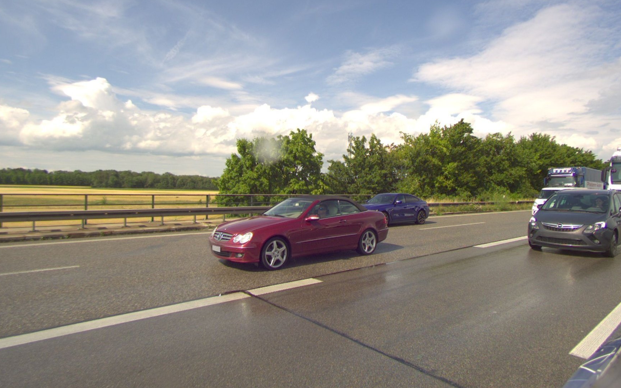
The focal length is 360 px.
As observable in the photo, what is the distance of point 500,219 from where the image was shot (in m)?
19.6

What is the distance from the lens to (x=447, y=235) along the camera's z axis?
39.2ft

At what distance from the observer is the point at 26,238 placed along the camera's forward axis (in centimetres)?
1043

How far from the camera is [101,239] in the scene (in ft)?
34.0

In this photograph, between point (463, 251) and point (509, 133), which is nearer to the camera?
point (463, 251)

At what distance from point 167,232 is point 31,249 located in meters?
4.16

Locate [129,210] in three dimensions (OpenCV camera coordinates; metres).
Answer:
(-6.53, 0.57, 12.73)

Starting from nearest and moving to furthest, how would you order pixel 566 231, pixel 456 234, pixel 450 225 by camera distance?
pixel 566 231 < pixel 456 234 < pixel 450 225

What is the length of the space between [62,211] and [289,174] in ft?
52.5

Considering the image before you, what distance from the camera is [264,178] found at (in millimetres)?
24907

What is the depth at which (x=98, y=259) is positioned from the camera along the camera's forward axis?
292 inches

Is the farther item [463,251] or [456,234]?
[456,234]

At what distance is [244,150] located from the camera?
2585cm

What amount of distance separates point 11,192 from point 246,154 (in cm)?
1468

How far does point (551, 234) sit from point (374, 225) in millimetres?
4651

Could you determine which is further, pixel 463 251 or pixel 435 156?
pixel 435 156

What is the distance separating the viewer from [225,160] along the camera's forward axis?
83.4 feet

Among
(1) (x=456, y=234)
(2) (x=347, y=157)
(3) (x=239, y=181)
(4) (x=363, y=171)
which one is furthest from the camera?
(2) (x=347, y=157)

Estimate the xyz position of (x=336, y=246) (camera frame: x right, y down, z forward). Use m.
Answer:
(0.56, 1.13, 7.87)

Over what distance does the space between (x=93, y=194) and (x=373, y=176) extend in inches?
952

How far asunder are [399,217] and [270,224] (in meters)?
9.98

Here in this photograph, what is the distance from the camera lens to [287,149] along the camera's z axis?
26.1 m

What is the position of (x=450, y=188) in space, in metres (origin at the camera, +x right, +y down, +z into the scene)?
(13.70, -0.52, 35.02)
